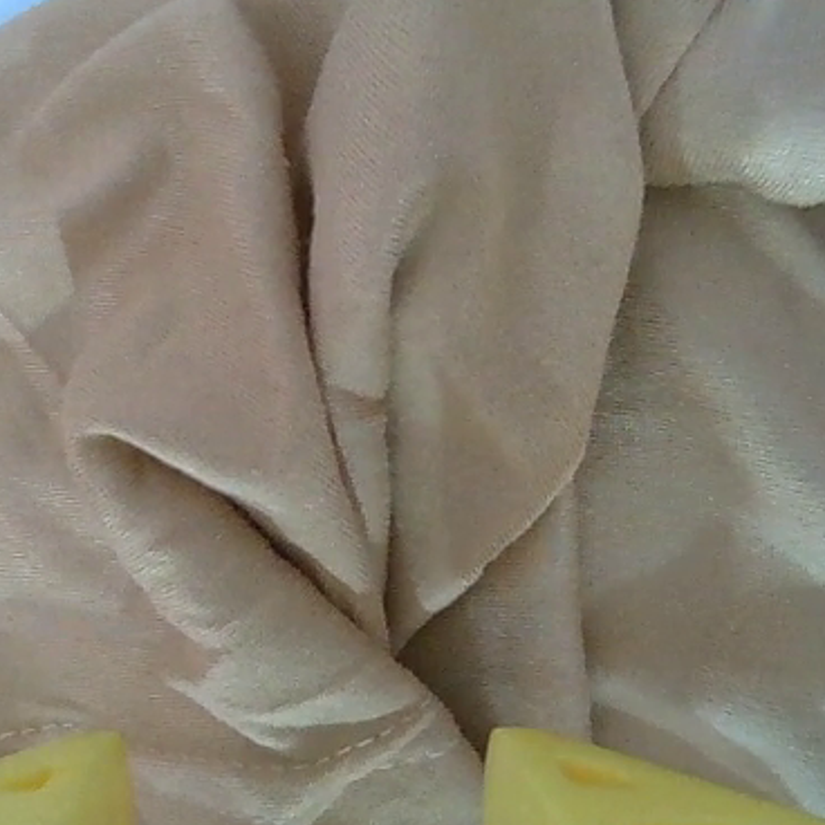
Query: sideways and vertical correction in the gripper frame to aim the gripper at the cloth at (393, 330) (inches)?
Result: 0.4 inches right, then 1.6 inches up
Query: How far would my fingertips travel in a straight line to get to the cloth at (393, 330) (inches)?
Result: about 1.9 inches
